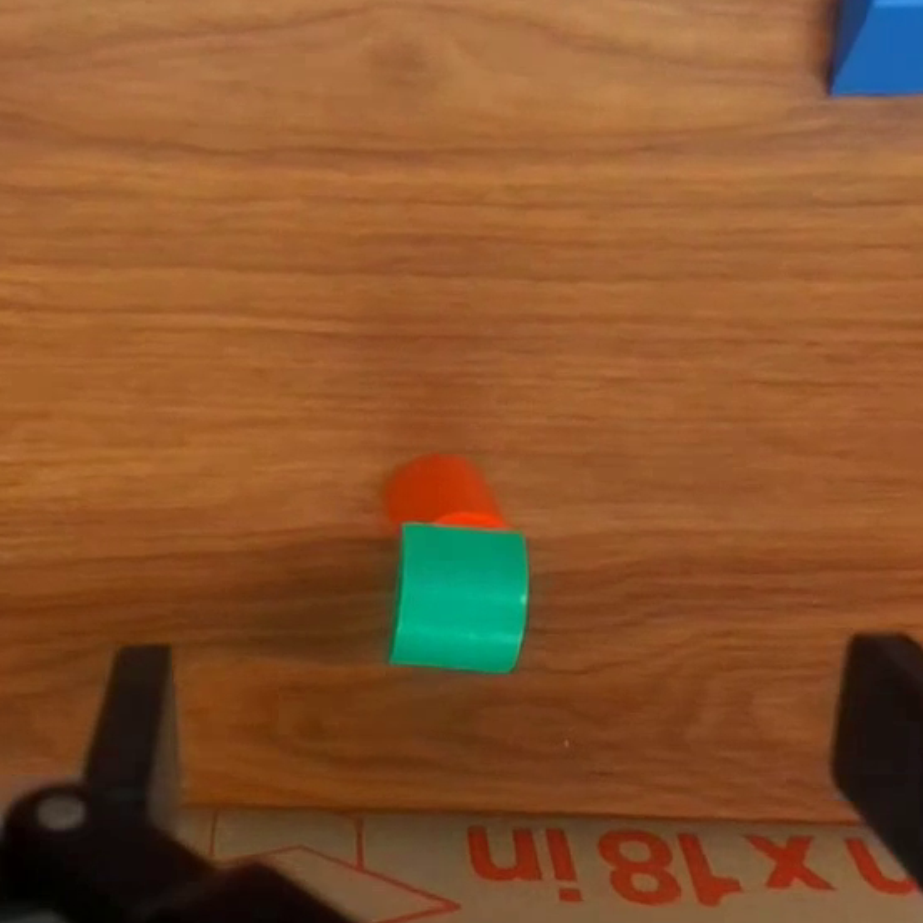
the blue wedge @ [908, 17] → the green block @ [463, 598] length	18.2 centimetres
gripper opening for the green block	2.9 centimetres
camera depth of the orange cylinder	32.4 centimetres
